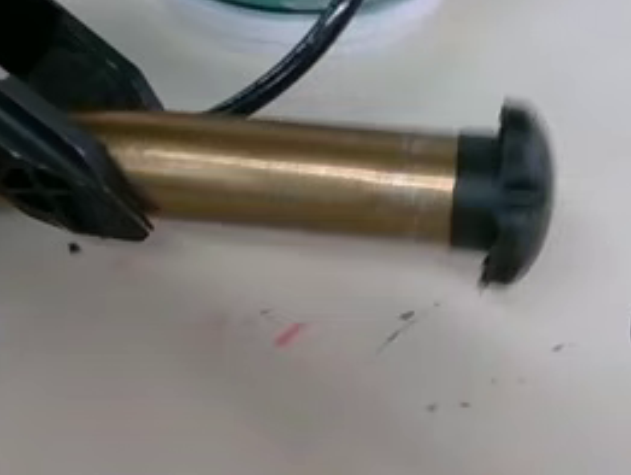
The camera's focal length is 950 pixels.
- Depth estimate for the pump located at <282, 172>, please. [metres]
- 0.236 metres
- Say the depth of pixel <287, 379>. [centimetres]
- 22.8 centimetres
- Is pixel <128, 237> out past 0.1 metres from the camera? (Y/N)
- Y
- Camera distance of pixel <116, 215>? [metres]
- 0.231 metres
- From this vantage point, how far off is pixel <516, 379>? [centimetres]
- 22.9 centimetres
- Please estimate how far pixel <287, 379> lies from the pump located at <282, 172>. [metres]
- 0.051 metres
